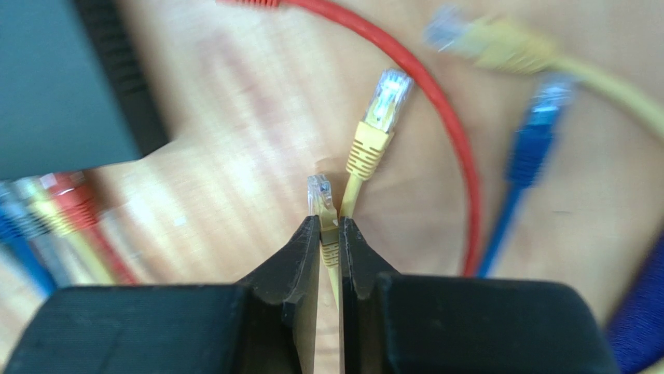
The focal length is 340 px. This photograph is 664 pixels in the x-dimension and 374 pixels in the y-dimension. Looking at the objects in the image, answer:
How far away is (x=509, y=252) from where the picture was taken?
0.156 metres

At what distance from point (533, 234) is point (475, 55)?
3.41 inches

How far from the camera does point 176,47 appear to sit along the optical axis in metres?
0.136

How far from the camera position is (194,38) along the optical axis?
0.438 feet

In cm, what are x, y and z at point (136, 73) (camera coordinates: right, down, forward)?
(-8.0, -4.7, 13.9)

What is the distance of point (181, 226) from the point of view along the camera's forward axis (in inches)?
6.90

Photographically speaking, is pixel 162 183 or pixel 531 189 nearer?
pixel 531 189

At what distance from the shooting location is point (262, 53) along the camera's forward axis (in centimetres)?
13.3

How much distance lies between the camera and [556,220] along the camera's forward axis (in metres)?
0.146

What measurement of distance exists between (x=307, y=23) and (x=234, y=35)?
30 millimetres

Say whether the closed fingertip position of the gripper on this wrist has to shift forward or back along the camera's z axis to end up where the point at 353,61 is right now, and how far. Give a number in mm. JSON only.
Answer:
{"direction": "back", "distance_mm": 20}

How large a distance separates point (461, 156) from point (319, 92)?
0.064 metres

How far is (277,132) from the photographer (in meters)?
0.146

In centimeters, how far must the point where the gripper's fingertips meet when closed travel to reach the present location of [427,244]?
5.1

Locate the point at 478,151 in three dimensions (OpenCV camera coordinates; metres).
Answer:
(0.062, -0.014, 0.138)

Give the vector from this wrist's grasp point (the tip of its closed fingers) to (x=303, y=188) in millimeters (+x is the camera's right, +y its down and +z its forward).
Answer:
(-11, -16, 7)

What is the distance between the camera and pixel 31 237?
0.593ft

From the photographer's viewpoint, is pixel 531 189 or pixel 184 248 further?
pixel 184 248

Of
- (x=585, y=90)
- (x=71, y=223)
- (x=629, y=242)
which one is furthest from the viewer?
(x=71, y=223)

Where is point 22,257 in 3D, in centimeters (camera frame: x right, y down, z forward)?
(-18.0, 4.2, 19.5)

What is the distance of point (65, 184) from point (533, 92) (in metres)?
0.212

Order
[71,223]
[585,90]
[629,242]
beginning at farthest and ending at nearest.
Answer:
[71,223], [629,242], [585,90]

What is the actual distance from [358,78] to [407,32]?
2.4 centimetres

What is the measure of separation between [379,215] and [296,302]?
0.302ft

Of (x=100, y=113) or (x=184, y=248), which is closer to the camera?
(x=100, y=113)

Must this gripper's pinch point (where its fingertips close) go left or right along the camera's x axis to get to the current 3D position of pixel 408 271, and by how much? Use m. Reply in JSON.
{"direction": "right", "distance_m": 0.042}

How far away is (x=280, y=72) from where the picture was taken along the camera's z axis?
0.135 metres
